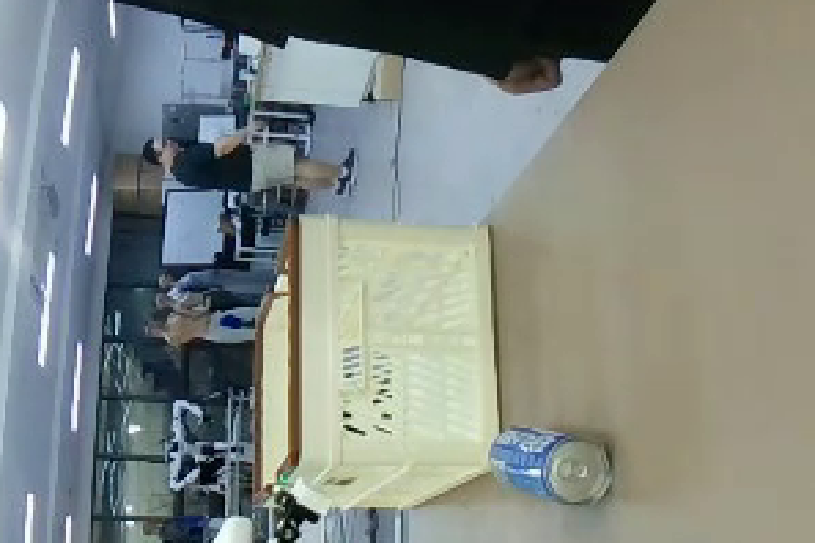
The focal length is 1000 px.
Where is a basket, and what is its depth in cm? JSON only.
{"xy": [396, 316], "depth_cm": 86.0}
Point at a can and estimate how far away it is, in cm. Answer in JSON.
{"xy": [547, 464], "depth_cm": 66.0}
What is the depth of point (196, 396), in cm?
467.3
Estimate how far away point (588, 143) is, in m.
0.728
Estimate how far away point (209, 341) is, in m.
4.689
